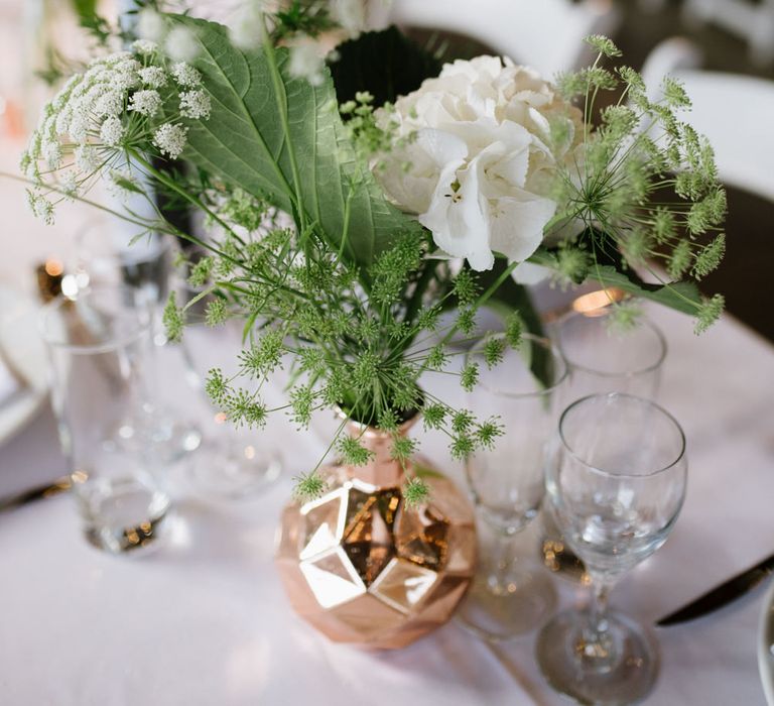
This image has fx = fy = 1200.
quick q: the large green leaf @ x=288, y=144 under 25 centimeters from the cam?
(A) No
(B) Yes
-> A
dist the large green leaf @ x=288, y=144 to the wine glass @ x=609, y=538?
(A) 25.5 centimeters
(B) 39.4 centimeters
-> A
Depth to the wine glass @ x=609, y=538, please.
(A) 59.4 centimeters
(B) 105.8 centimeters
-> A
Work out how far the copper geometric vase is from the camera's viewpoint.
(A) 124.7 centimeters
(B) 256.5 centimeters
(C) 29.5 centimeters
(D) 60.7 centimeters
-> D
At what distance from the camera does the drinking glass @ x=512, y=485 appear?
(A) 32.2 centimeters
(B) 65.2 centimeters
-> B
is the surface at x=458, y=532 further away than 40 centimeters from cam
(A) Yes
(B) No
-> A
